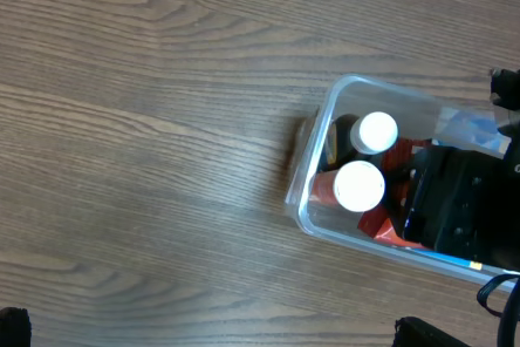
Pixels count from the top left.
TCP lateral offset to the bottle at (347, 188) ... 9.4 centimetres right.
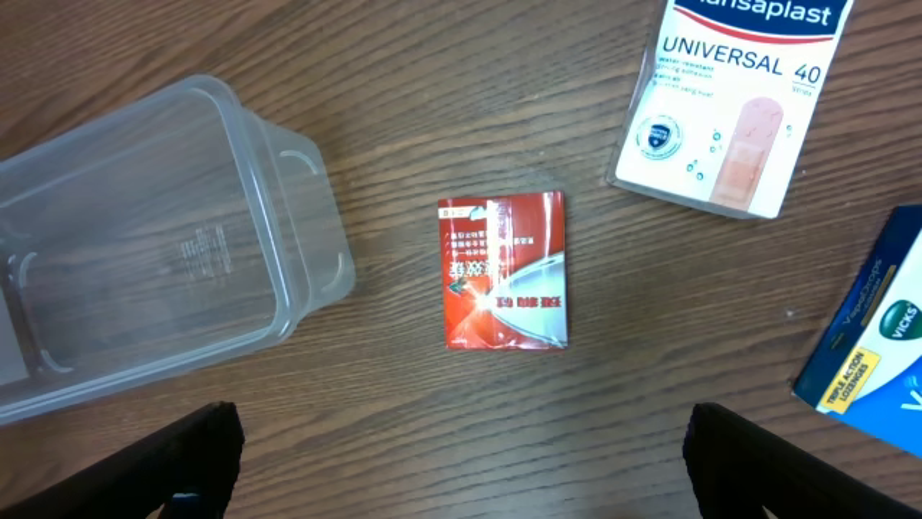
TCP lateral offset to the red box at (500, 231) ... 2.3 centimetres right.
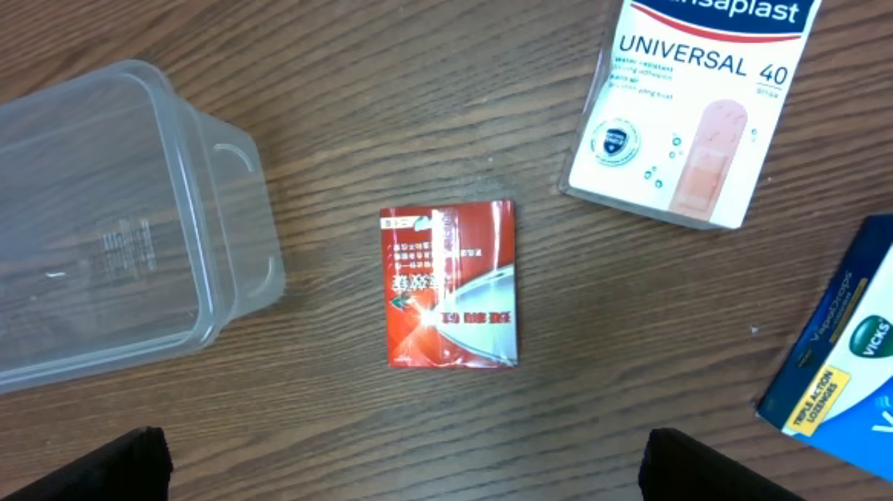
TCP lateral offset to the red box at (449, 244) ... 2.5 centimetres right.
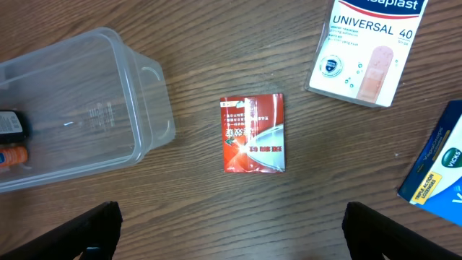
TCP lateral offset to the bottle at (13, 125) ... 32.6 centimetres left.
